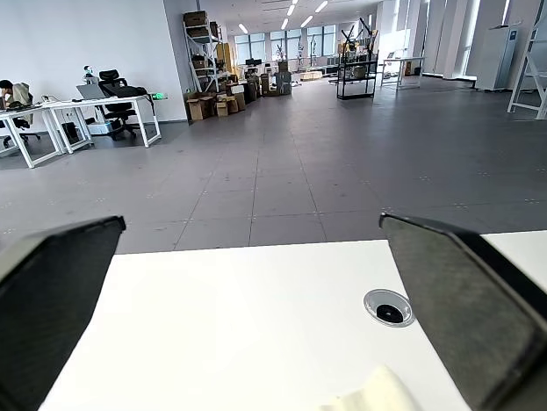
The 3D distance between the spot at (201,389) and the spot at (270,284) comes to 16.9 cm.
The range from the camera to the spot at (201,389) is 27.7 cm.
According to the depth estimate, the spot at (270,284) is 41.1 cm from the camera.
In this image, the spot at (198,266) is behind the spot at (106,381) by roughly 17.2 cm.
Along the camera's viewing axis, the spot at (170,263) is 48.0 cm out.
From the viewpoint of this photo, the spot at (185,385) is 28.2 cm away.
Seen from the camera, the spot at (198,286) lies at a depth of 41.9 cm.
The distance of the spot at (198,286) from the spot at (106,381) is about 16.1 cm.
